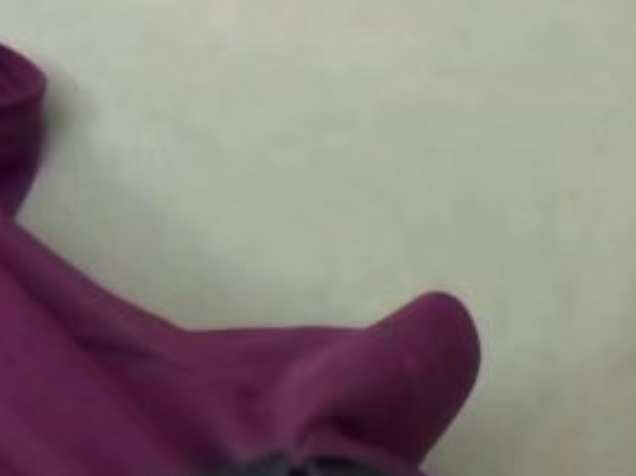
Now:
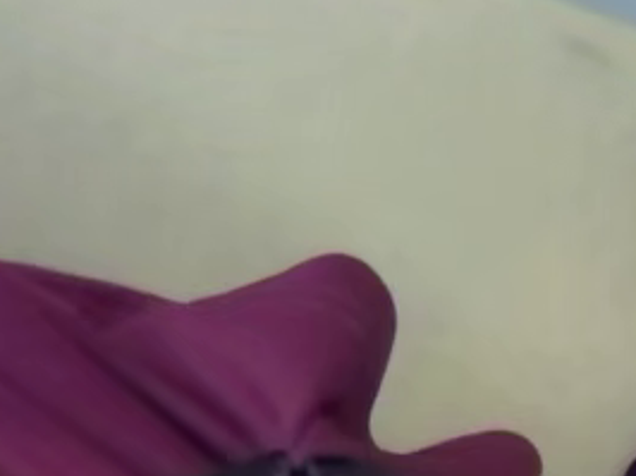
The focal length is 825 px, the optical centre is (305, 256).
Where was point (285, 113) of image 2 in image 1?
out of view
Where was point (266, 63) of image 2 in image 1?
out of view
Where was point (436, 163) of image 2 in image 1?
out of view
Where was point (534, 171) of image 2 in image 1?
out of view
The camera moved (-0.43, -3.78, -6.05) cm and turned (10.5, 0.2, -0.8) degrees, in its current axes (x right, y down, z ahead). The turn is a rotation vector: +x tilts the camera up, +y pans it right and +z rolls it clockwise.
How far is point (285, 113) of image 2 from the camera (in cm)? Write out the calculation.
In image 1: out of view, so can't triangulate
Depth by eye ≈ 40.3 cm
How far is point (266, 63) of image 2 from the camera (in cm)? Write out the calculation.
In image 1: out of view, so can't triangulate
Depth by eye ≈ 42.2 cm
